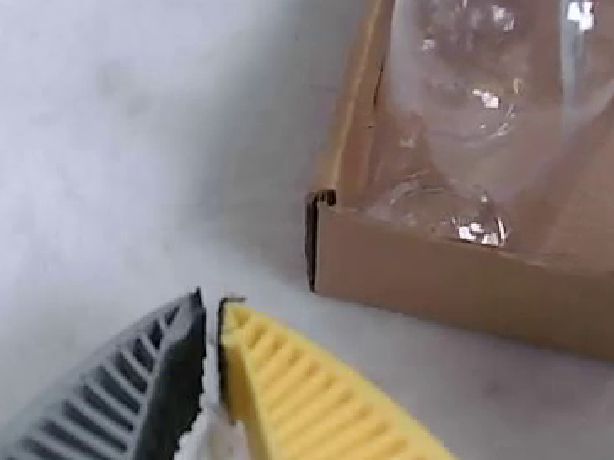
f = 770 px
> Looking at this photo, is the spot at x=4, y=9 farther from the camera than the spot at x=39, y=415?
yes
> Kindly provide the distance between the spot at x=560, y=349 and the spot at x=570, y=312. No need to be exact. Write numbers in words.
two centimetres
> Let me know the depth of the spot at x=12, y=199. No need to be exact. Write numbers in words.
eighteen centimetres
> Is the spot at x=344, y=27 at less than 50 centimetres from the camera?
yes
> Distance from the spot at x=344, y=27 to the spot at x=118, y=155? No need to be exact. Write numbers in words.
seven centimetres
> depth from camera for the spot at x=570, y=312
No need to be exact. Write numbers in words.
sixteen centimetres
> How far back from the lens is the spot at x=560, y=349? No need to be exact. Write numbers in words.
seventeen centimetres
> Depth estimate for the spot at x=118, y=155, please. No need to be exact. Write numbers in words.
eighteen centimetres
